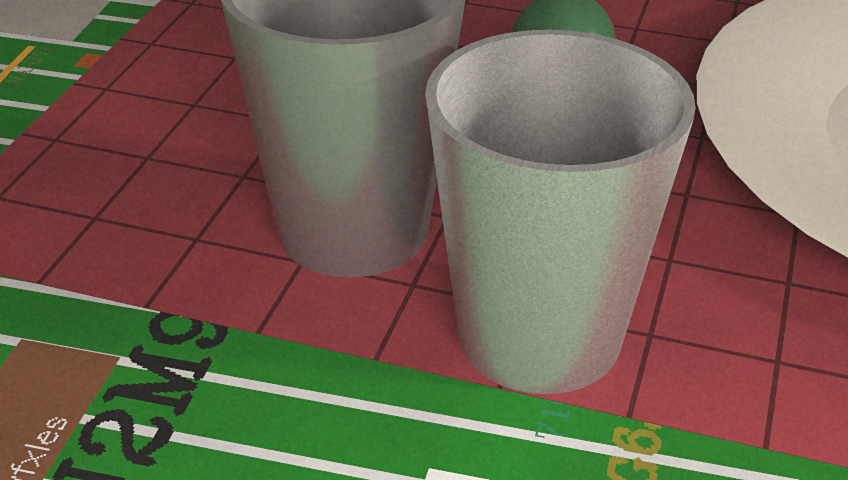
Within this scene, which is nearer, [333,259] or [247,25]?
[247,25]

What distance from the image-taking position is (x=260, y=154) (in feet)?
1.328

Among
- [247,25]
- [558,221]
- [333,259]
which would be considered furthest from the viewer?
[333,259]

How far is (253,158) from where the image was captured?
0.475m

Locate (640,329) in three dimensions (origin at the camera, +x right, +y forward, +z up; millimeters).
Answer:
(70, 400, -29)

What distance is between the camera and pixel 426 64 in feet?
1.214

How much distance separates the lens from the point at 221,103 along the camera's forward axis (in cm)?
50.6

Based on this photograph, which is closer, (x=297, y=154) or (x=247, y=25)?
(x=247, y=25)

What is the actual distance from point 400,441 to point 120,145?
0.619 ft

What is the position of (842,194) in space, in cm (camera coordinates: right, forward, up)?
(14.9, 44.4, 1.6)

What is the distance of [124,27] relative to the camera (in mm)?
557

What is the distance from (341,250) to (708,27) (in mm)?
235

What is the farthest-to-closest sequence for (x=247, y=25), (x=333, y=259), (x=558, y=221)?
(x=333, y=259)
(x=247, y=25)
(x=558, y=221)

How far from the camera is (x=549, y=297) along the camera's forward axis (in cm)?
34.7

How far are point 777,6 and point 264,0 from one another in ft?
0.799

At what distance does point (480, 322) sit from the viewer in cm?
36.7

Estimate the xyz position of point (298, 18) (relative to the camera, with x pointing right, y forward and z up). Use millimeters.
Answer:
(-42, 419, 74)

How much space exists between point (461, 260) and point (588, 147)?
0.195 feet

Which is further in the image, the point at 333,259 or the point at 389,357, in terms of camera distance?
the point at 333,259

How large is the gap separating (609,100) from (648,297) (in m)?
0.075

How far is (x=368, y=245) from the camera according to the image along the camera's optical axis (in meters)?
0.410

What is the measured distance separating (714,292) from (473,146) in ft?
0.433

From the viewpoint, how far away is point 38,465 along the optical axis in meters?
0.354
